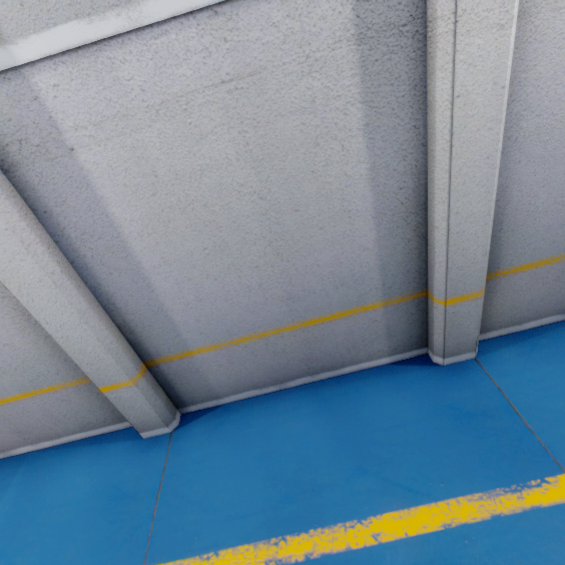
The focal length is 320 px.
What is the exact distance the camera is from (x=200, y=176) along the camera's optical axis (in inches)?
107

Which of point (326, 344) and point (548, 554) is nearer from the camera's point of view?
point (548, 554)

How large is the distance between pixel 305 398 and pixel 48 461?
357 cm

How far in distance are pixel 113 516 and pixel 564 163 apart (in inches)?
230

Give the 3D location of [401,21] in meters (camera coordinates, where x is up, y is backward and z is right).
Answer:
(1.87, -2.24, 0.85)

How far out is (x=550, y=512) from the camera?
2.71 meters

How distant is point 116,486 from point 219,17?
4.81 m

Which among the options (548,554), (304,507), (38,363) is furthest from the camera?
(38,363)

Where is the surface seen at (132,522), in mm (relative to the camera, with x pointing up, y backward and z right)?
(-2558, -3508, -1596)

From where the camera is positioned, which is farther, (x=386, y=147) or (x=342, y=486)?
(x=342, y=486)

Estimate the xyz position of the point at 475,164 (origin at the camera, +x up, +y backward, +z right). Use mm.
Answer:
(985, -2636, 1613)

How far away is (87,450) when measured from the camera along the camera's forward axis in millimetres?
4396

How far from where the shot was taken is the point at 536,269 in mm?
3618

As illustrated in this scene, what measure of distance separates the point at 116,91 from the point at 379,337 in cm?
360

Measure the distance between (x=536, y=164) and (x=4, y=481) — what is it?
722 cm

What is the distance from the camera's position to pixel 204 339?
3.75 m

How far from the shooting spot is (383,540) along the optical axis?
2.85 metres

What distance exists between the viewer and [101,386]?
3696mm

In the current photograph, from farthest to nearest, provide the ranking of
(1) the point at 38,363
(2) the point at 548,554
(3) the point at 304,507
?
1. (1) the point at 38,363
2. (3) the point at 304,507
3. (2) the point at 548,554

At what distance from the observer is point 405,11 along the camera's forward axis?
221 centimetres

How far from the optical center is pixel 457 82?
2.28 meters

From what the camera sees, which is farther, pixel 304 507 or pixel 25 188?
pixel 304 507

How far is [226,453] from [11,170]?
3.53 meters
